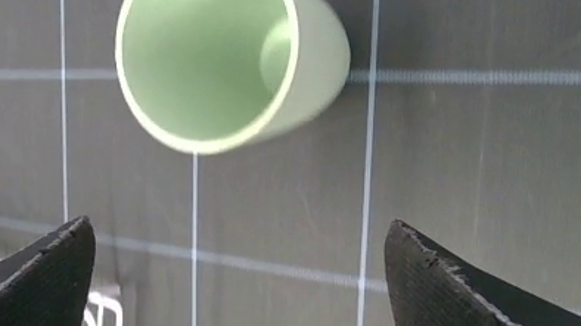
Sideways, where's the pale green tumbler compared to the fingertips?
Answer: Left by 0.6 centimetres
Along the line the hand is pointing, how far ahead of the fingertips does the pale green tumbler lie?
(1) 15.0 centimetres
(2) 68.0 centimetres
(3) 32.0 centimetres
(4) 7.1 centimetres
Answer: 1
